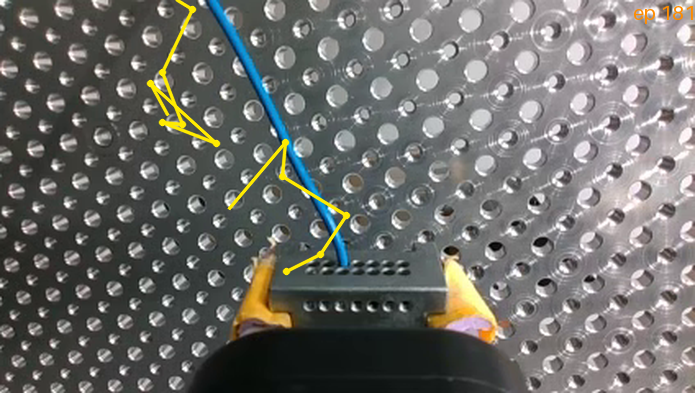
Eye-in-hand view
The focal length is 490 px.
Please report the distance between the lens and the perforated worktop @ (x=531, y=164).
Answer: From the lens, the perforated worktop @ (x=531, y=164) is about 21.3cm away.
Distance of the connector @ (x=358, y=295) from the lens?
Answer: The camera depth at the connector @ (x=358, y=295) is 11.6cm.
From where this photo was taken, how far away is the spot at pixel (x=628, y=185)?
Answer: Seen from the camera, the spot at pixel (x=628, y=185) lies at a depth of 20.9cm.
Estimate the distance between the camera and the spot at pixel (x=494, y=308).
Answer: Seen from the camera, the spot at pixel (x=494, y=308) lies at a depth of 23.4cm.
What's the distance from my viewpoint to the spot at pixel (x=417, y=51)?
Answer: The spot at pixel (x=417, y=51) appears at a camera distance of 20.8cm.
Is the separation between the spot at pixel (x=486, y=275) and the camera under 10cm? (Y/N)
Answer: N
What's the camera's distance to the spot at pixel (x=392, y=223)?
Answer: Along the camera's viewing axis, the spot at pixel (x=392, y=223) is 23.1cm out.
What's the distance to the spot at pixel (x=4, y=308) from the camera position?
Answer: The spot at pixel (x=4, y=308) has a depth from the camera of 28.7cm.
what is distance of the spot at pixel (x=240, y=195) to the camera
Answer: The spot at pixel (x=240, y=195) has a depth from the camera of 24.2cm.
